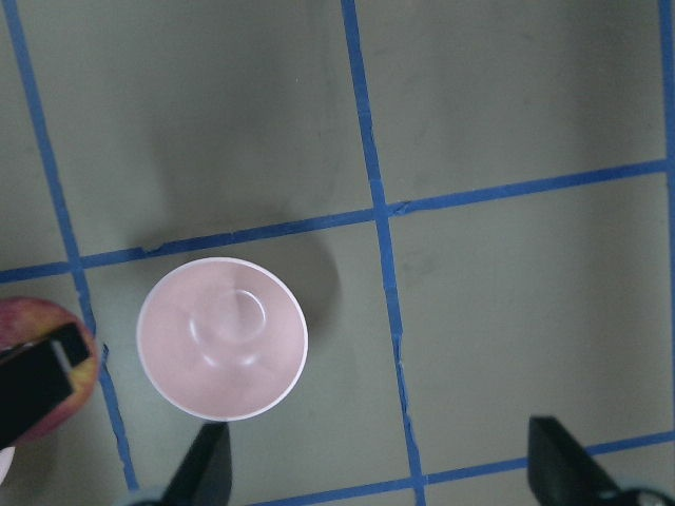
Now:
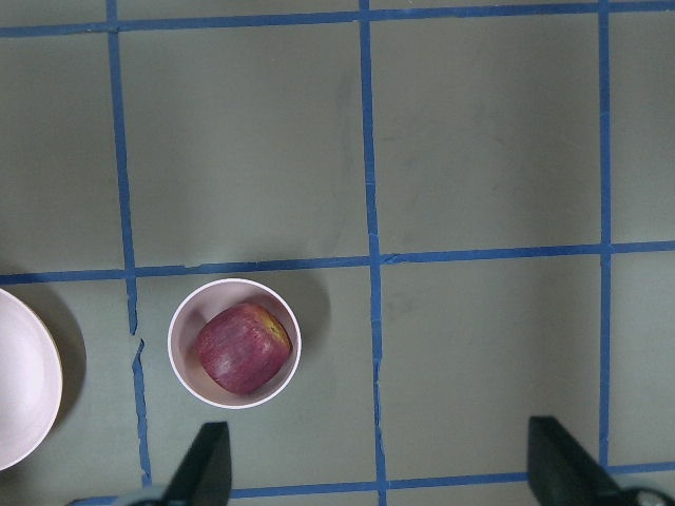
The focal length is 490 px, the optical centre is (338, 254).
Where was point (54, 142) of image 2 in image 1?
out of view
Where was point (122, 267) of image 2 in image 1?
[65, 258]
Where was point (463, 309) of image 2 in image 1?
[498, 261]
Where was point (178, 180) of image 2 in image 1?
[117, 139]
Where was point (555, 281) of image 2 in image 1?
[611, 213]
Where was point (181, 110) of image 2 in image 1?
[106, 44]
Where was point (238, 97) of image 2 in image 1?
[178, 18]
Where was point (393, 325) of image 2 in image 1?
[413, 291]
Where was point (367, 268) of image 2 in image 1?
[373, 223]
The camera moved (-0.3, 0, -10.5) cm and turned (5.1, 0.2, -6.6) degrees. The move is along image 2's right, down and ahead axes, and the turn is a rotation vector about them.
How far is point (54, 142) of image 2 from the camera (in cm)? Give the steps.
Same point in image 1: out of view, so can't triangulate
Estimated depth ≈ 47.7 cm
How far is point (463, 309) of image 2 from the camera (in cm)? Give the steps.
Same point in image 1: (498, 261)
Lens distortion: small
With the camera's turn undone = (498, 261) rotated by (-5.1, -0.2, 6.6) degrees = (493, 323)
Disparity in x = 493 − 463 = 30 px
Pixels from centre = 493 − 338 = 155 px
Depth = (focal length × move right − pixels from centre × move ahead) ÷ disparity = (490 × (-0.3) − 155 × (-10.5)) ÷ 30 = (-147 − (-1627.5)) ÷ 30 = 1480.5 ÷ 30 = 49.4 cm
